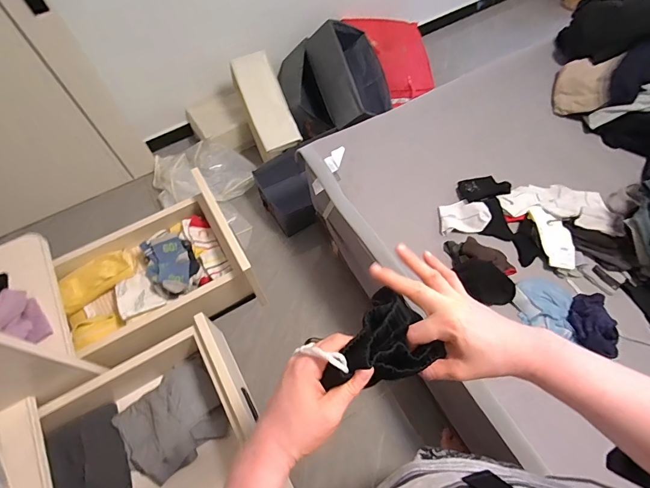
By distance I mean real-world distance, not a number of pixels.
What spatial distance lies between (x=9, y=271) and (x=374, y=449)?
1.181 meters

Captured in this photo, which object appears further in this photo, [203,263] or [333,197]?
[333,197]

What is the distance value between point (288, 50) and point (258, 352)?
5.394 feet

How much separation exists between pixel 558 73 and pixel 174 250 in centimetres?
145.8

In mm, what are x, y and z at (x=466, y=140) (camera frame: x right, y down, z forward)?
(496, -363, 1324)

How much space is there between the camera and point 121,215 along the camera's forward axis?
1.939 m

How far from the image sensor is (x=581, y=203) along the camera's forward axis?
115.4 centimetres

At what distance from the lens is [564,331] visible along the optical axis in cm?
95.1

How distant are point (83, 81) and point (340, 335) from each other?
1612mm

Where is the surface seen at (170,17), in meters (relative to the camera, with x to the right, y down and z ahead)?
(-0.700, -1.028, 1.717)

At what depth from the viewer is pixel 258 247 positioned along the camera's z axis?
1.642 m

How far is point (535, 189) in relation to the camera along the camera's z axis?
1.188 m

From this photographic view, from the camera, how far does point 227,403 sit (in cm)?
71.5

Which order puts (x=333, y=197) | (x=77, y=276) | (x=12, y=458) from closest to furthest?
(x=12, y=458), (x=77, y=276), (x=333, y=197)

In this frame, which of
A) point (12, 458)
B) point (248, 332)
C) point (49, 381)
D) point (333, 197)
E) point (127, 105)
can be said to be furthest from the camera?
point (127, 105)

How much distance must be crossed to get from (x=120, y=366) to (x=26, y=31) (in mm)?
1141

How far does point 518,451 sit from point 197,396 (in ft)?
2.379

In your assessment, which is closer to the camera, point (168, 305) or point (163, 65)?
point (168, 305)

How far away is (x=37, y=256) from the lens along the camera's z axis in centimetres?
79.5

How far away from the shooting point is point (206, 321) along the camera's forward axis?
78.6 centimetres

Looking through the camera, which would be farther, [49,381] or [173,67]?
[173,67]

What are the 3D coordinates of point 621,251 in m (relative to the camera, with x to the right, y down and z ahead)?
(0.806, 0.020, 1.029)

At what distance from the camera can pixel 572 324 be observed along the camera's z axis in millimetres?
954
